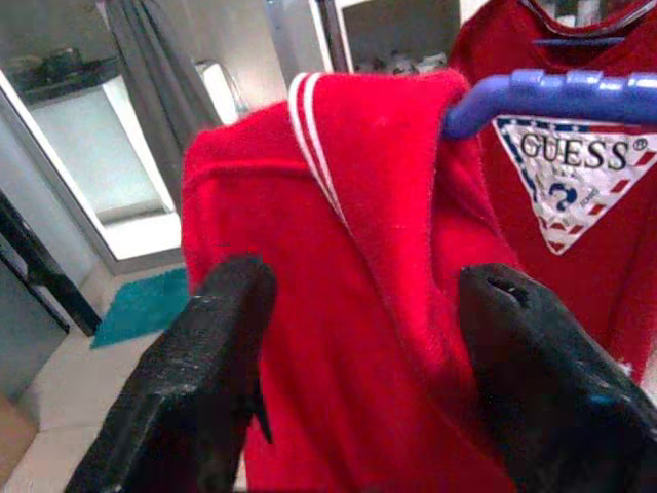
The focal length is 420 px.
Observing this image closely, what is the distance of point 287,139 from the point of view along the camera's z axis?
0.386ft

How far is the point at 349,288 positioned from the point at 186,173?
0.228ft

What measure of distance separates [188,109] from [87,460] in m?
1.236

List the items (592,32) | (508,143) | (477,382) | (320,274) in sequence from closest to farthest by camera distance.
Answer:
(477,382) < (320,274) < (592,32) < (508,143)

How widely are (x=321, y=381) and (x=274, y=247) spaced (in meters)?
0.046

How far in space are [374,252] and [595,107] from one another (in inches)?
2.08

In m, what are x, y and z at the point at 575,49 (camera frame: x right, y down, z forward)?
(0.275, -0.227, 0.480)

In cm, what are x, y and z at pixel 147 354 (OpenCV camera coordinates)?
(-2.9, 1.7, 6.5)

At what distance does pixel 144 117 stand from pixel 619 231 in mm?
1170

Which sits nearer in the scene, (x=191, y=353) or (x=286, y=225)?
(x=191, y=353)

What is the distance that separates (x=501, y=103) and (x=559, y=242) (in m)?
0.612

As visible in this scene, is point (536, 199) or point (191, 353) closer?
point (191, 353)

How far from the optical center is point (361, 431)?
132 mm

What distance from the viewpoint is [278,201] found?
126mm

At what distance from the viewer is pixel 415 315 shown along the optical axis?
3.59 inches

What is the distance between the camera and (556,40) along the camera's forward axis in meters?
0.488

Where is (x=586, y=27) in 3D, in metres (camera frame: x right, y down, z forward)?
(0.274, -0.241, 0.458)

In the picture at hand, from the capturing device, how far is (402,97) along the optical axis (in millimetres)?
96

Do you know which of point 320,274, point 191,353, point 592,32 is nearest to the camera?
point 191,353

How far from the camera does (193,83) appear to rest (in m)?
1.125

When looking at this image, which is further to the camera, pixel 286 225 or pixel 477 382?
pixel 286 225

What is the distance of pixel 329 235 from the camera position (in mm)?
121

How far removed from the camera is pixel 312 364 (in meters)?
0.136
